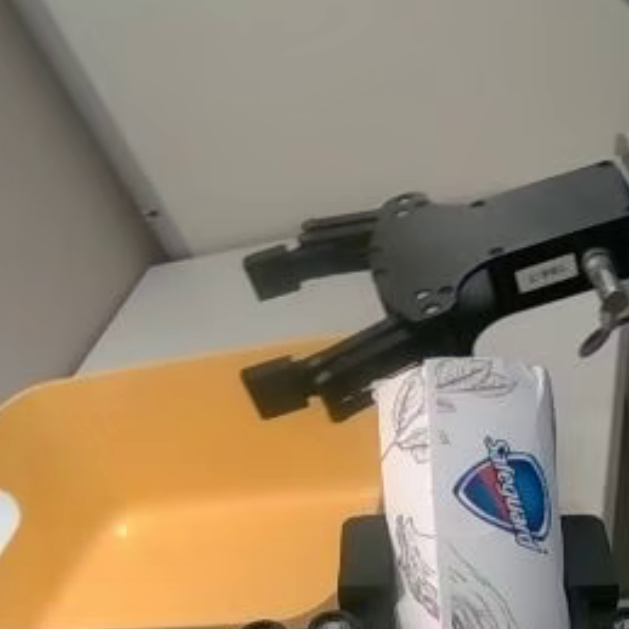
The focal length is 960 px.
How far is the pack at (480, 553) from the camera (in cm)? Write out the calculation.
Actual size ≈ 2.7 cm
Edges: (395, 557), (560, 551)
Apparent size = √((560 - 395)² + (557 - 551)²) = 165 px
Distance = focal length × actual size / apparent size = 960 × 2.7 / 165 = 15.7 cm
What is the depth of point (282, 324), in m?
0.858
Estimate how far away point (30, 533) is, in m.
0.620
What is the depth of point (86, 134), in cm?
93.6
